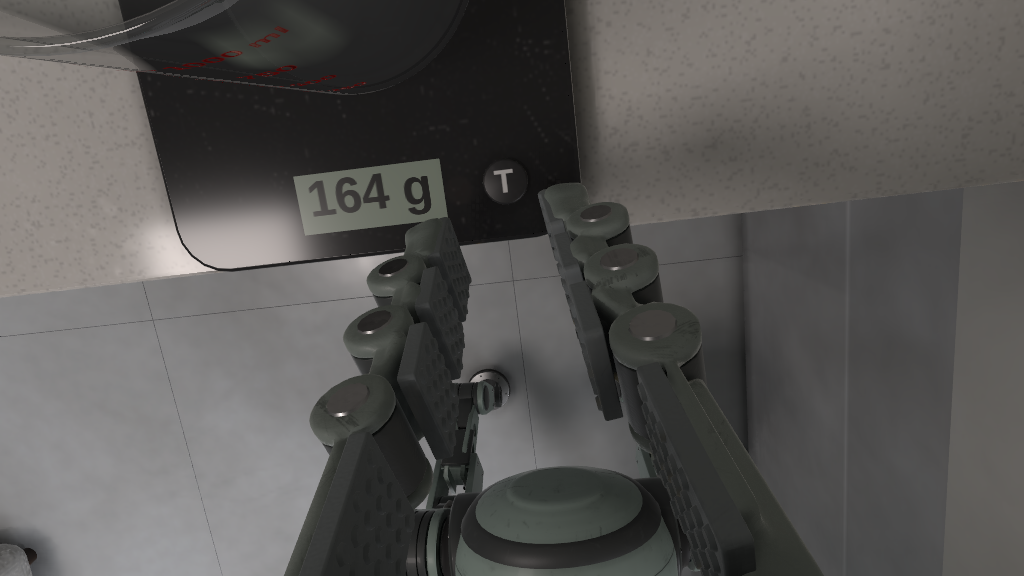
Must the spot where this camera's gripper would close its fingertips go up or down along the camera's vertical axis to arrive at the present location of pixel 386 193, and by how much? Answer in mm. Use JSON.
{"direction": "up", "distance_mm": 33}

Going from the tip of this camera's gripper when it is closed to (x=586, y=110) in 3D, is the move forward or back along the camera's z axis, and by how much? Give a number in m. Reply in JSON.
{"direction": "forward", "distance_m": 0.084}

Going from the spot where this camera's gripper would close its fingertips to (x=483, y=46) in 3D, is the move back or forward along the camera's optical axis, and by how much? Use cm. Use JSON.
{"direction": "forward", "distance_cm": 6.4}

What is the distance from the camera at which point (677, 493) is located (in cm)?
7.6

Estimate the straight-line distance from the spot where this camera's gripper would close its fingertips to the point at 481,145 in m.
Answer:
0.09

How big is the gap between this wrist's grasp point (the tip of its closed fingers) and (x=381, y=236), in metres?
0.10

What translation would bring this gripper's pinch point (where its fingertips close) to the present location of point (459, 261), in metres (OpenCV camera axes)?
(-0.013, -0.002, 0.014)

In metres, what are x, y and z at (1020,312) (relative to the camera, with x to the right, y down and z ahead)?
(0.435, 0.021, 0.481)

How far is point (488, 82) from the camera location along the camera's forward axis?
0.22 metres

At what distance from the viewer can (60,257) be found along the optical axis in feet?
0.85

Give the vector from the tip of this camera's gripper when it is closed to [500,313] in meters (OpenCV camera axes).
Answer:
(-0.023, 0.060, 1.051)

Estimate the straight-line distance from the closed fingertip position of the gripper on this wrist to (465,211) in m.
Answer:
0.08

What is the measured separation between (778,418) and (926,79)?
0.95 metres

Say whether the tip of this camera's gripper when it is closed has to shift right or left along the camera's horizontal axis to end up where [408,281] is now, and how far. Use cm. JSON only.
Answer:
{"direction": "left", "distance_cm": 2.3}

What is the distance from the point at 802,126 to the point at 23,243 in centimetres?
34.7

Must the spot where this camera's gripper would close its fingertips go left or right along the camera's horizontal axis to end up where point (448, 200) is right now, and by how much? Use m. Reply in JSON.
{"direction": "left", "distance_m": 0.024}

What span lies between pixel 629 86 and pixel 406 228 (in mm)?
109

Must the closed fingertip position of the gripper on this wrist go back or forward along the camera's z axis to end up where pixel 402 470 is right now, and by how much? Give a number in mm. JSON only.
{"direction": "back", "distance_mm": 50}

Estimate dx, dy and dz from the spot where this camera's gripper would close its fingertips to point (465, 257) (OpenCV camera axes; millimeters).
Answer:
(-96, -58, 1027)

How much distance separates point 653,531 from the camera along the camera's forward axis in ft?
1.97
